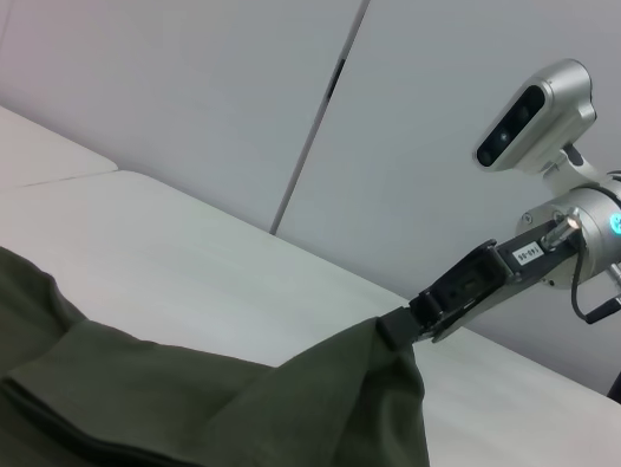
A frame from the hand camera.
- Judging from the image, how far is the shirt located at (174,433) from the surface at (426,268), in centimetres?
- 44.8 centimetres.
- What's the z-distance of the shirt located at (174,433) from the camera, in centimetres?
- 35.6 centimetres.
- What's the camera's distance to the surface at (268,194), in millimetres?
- 785 millimetres.
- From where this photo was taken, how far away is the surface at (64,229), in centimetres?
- 58.1 centimetres.
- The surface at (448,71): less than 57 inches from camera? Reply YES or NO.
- YES.
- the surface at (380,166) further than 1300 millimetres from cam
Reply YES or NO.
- NO.
